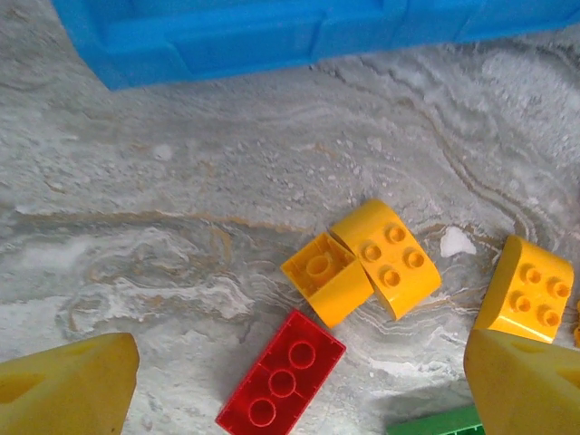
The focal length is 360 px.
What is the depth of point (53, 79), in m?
0.210
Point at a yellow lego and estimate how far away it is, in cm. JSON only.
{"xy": [403, 275], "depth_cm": 18.3}
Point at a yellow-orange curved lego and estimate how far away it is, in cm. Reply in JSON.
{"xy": [324, 272], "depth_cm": 17.9}
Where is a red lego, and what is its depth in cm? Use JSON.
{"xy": [276, 390], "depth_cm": 16.9}
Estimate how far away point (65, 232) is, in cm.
19.6
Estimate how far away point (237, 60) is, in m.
0.185
